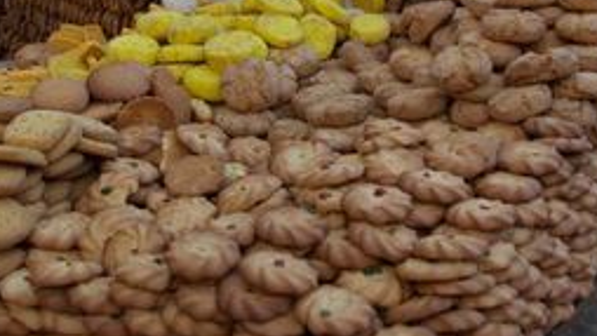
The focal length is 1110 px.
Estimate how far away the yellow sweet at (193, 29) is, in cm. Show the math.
Edge pixels: (170, 28), (218, 30)
True span ≈ 9.3 cm
Span in the image = √((218 − 170)² + (30 − 28)²) = 48 px
Depth = focal length × true span / span in the image = 1110 × 9.3 / 48 = 215.1 cm
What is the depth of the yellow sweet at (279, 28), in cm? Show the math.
Edge pixels: (255, 31), (303, 31)
True span ≈ 9.2 cm
Span in the image = 303 − 255 = 48 px
Depth = focal length × true span / span in the image = 1110 × 9.2 / 48 = 212.8 cm
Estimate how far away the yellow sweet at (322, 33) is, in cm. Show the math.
Edge pixels: (320, 15), (320, 58)
True span ≈ 8.2 cm
Span in the image = 58 − 15 = 43 px
Depth = focal length × true span / span in the image = 1110 × 8.2 / 43 = 211.7 cm
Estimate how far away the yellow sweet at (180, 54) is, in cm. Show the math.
Edge pixels: (158, 54), (203, 53)
True span ≈ 8.4 cm
Span in the image = √((203 − 158)² + (54 − 53)²) = 45 px
Depth = focal length × true span / span in the image = 1110 × 8.4 / 45 = 207.2 cm
